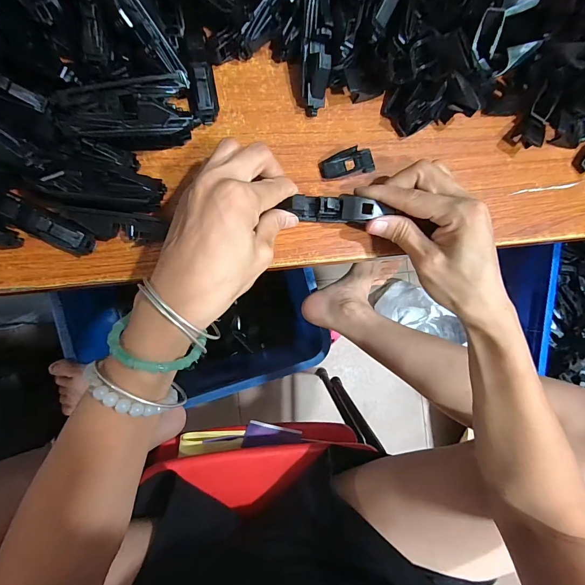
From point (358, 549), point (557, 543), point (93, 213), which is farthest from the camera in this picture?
point (358, 549)

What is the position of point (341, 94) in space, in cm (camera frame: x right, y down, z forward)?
(3.9, -16.0, 25.6)

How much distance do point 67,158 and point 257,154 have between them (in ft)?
0.392

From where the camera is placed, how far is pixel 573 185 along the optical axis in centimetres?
28.4

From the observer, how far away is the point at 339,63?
0.240 meters

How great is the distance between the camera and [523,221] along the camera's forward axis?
27.7 centimetres

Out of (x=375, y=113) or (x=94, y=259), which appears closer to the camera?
(x=94, y=259)

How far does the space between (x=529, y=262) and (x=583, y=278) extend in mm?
137

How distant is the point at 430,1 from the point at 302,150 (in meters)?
0.150

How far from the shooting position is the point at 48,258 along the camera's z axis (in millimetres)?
220

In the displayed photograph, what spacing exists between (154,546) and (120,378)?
256 mm

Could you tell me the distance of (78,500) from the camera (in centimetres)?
18.2

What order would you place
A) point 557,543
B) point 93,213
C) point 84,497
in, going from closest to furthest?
point 84,497 < point 93,213 < point 557,543

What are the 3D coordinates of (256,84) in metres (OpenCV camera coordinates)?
(-0.028, -0.162, 0.246)

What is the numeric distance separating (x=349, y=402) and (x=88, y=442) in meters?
0.552

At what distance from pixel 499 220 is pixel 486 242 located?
90 mm

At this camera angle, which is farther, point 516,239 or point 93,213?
point 516,239

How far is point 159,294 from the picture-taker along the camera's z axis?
0.583ft

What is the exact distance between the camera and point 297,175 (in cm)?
24.9

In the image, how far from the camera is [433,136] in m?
0.266

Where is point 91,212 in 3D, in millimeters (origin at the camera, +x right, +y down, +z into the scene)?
(-133, -53, 209)

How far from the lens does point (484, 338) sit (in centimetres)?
23.2

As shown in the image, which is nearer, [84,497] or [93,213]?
[84,497]
